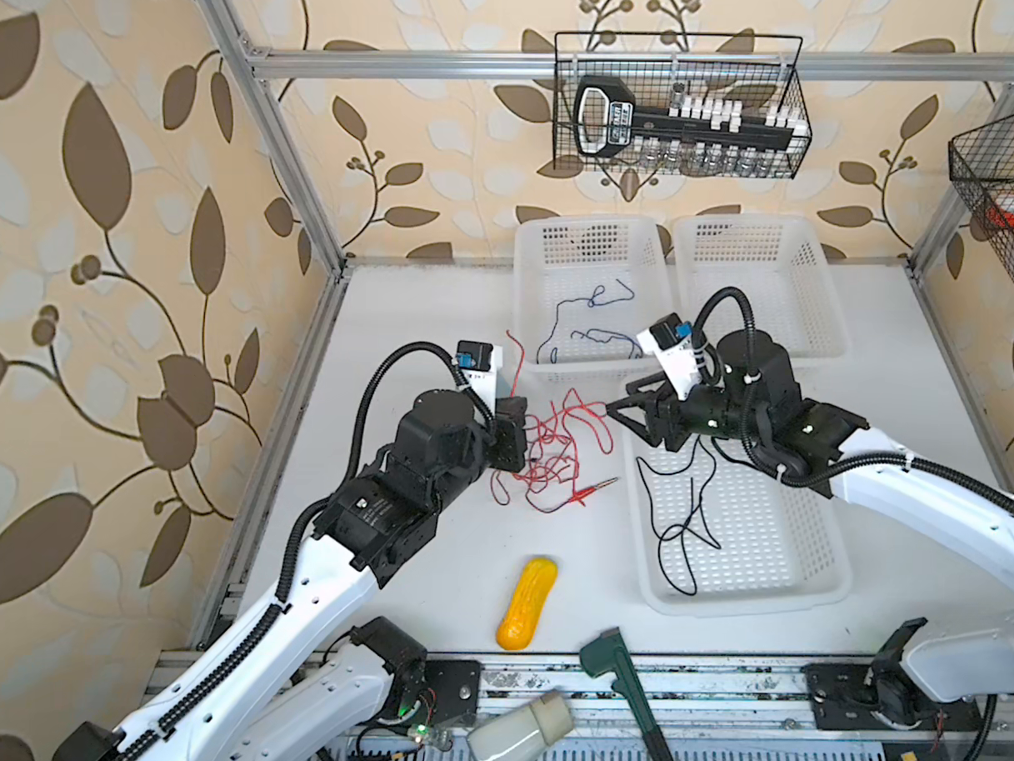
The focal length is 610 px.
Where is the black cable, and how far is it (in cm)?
(695, 501), 90.6 cm
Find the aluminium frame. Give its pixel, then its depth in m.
(472, 691), 0.752 m
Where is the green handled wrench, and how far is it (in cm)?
(607, 653), 77.5 cm
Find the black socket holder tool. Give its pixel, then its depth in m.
(606, 117), 0.851 m
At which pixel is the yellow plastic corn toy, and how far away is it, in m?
(535, 587), 0.803 m
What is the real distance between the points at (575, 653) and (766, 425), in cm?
40.7
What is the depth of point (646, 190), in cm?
112.8
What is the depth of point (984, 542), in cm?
46.4
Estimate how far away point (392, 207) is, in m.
1.16
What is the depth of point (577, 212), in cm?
116.3
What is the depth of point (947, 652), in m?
0.59
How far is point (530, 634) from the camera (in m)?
0.78
